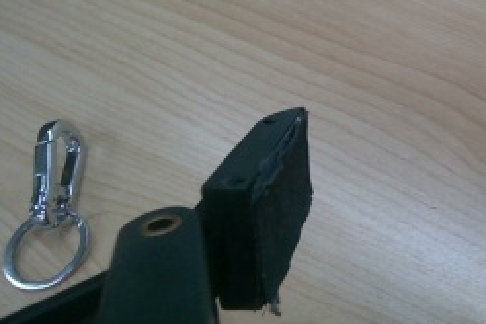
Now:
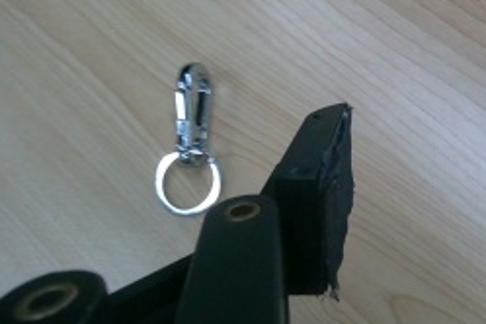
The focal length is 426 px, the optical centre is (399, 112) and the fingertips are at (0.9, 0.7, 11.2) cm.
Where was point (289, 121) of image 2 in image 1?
[173, 169]
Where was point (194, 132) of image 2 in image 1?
[58, 193]
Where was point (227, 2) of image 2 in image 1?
[106, 71]
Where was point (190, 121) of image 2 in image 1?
[52, 180]
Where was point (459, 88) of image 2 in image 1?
[347, 111]
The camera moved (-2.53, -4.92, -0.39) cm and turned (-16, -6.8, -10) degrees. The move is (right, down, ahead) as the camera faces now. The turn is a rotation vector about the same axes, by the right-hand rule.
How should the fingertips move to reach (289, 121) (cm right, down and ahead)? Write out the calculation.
In image 1: (173, 169)
Lens distortion: small
Corrected for the turn = (173, 169) rotated by (16, 6.8, 10) degrees = (236, 15)
Parallax in y = 15 - 121 = -106 px
Pixels from centre = 15 - 112 = -97 px
Depth = (focal length · move down - pixels from centre · move ahead) / parallax = (426 · (-4.92) - (-97) · (-0.39)) / (-106) = (-2095.92 - 37.83) / (-106) = -2133.75 / (-106) = 20.1 cm
Right of the camera = (x - centre x) · depth / focal length = (289 - 399) · 20.1 / 426 = -5.2 cm
Down from the camera = (y - centre y) · depth / focal length = (121 - 112) · 20.1 / 426 = 0.4 cm
Offset = (right, down, depth) - fingertips = (-5.2, 0.4, 20.1) - (0.9, 0.7, 11.2) = (-6.1, -0.3, 8.9) cm
Is that point where the fingertips would close? no
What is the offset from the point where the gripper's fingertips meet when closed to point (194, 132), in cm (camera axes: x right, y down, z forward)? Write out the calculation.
In image 1: (58, 193)
Lens distortion: small
Corrected for the turn = (58, 193) rotated by (16, 6.8, 10) degrees = (135, 20)
Parallax in y = 20 - 132 = -112 px
Pixels from centre = 20 - 112 = -92 px
Depth = (focal length · move down - pixels from centre · move ahead) / parallax = (426 · (-4.92) - (-92) · (-0.39)) / (-112) = (-2095.92 - 35.88) / (-112) = -2131.8 / (-112) = 19.0 cm
Right of the camera = (x - centre x) · depth / focal length = (194 - 399) · 19.0 / 426 = -9.1 cm
Down from the camera = (y - centre y) · depth / focal length = (132 - 112) · 19.0 / 426 = 0.9 cm
Offset = (right, down, depth) - fingertips = (-9.1, 0.9, 19.0) - (0.9, 0.7, 11.2) = (-10.0, 0.2, 7.8) cm
Is that point where the fingertips would close? no
